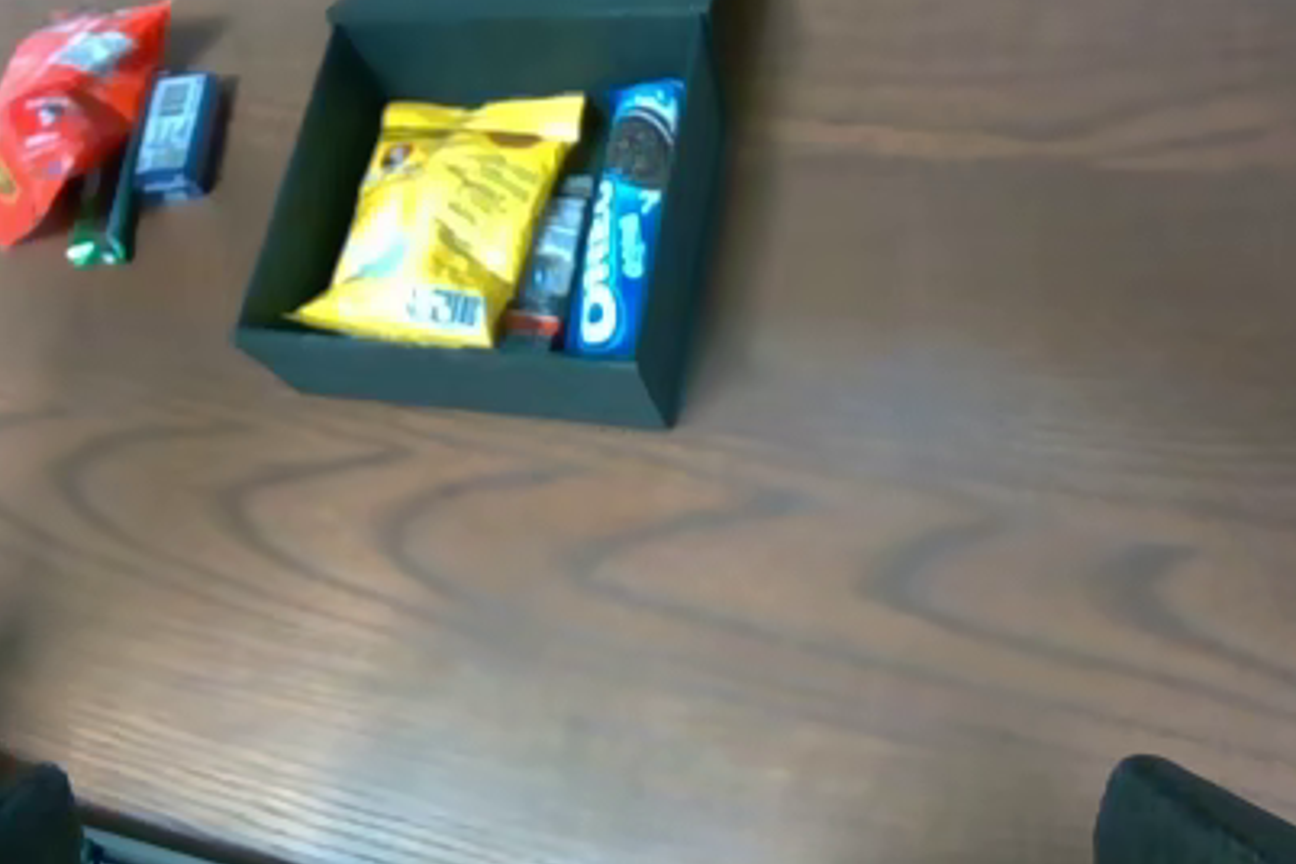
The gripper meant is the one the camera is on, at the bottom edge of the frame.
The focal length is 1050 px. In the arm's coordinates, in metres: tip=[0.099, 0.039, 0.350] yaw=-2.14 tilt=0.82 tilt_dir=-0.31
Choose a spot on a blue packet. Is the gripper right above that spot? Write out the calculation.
Blue packet: at (607, 301)
Where the gripper would land: (813, 853)
Gap right in the image ≈ -0.072 m
Gap up in the image ≈ 0.235 m
Image right, in the arm's axes = (cos(yaw), sin(yaw)) = (cos(-2.14), sin(-2.14)) = (-0.539, -0.842)
Image up, in the arm's axes = (-sin(yaw), cos(yaw)) = (0.842, -0.539)
Move = gap right * image right + gap up * image up = -0.072 * (-0.539, -0.842) + 0.235 * (0.842, -0.539) = (0.237, -0.066) m
Target = tip + move = (0.099, 0.039) + (0.237, -0.066) = (0.336, -0.027) m
Distance to move = sqrt(0.237^2 + (-0.066)^2) = 0.246 m
Lined up (within 0.02 m)? 0.246 >= 0.02, so no
